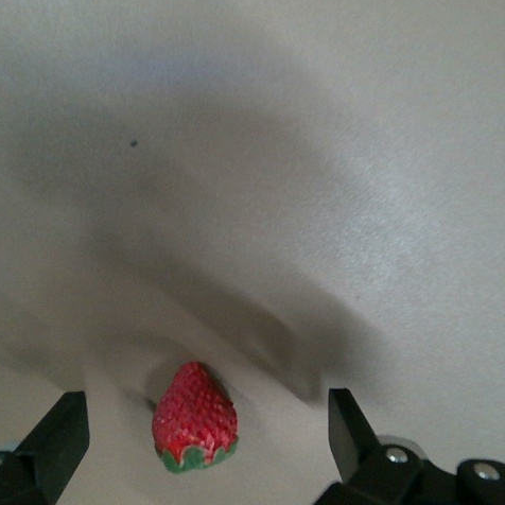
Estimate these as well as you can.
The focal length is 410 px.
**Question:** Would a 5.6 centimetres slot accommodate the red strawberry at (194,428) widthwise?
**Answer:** Yes.

